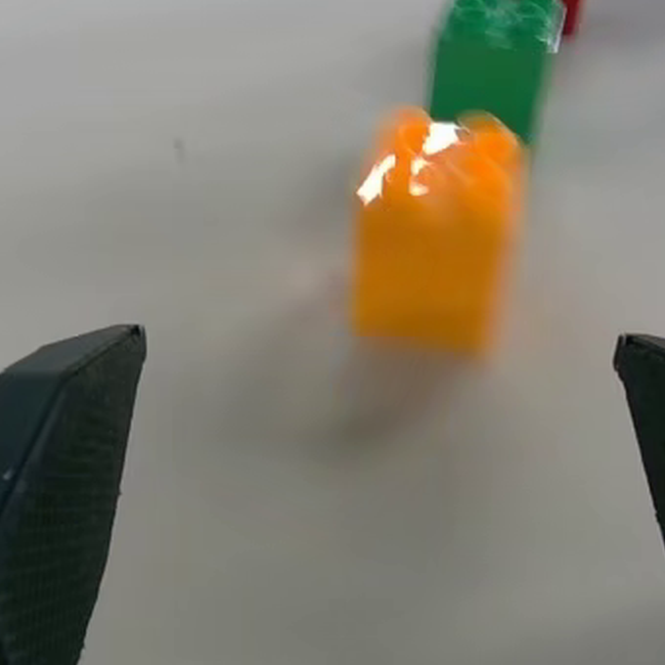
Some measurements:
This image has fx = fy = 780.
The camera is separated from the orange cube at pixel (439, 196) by 16.2 cm.
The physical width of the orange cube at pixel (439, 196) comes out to 3.3 cm.
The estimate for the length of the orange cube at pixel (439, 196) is 5.1 cm.
